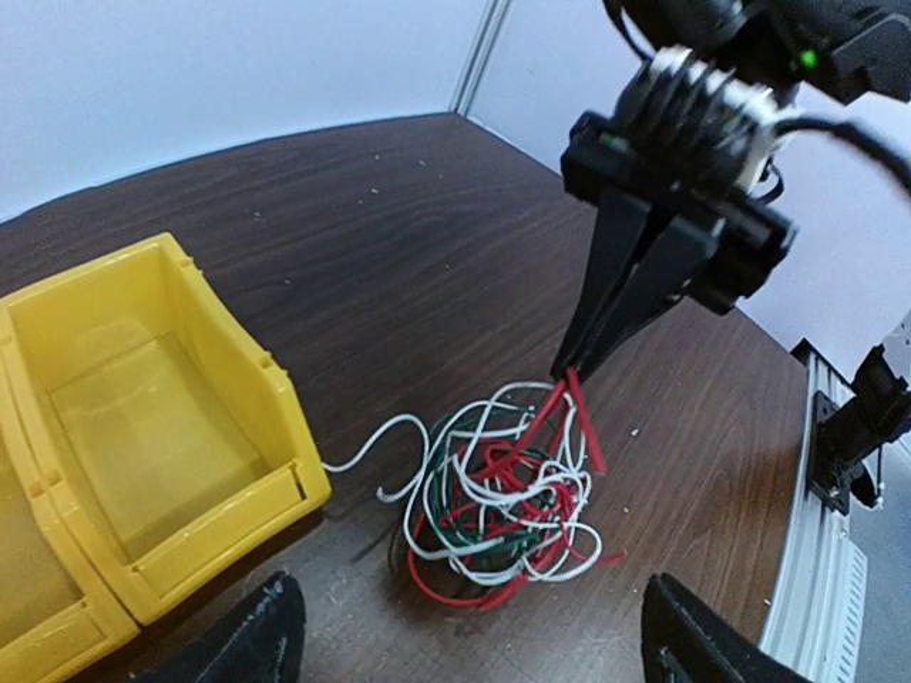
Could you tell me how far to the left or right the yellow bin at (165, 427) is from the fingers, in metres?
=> Left: 0.183 m
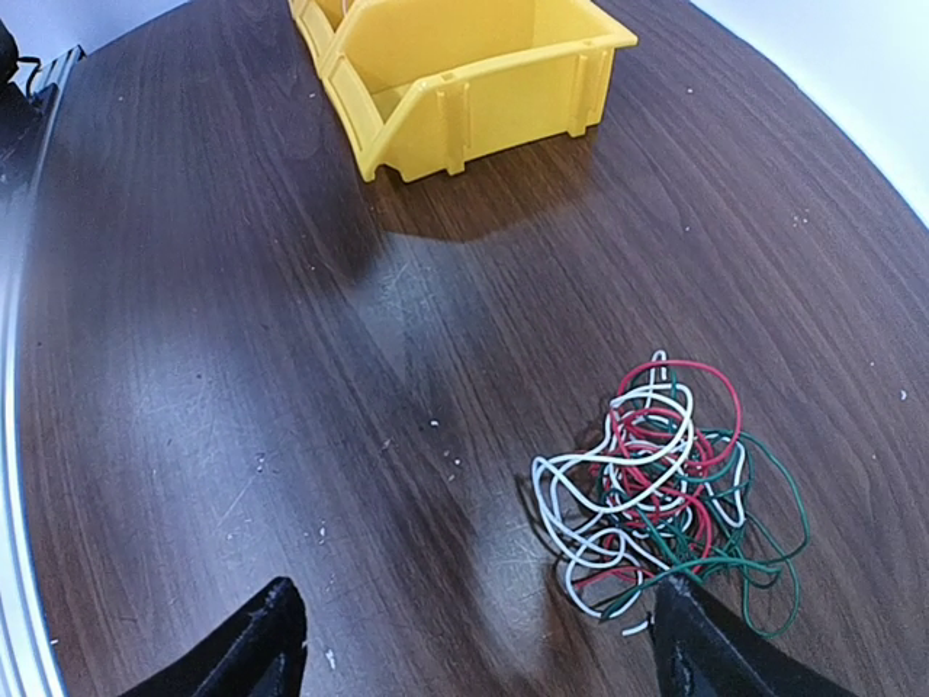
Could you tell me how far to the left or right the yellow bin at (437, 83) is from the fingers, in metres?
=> Left: 0.020 m
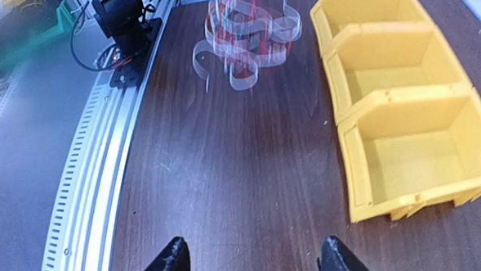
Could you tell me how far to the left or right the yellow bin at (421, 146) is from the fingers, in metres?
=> Right: 0.222 m
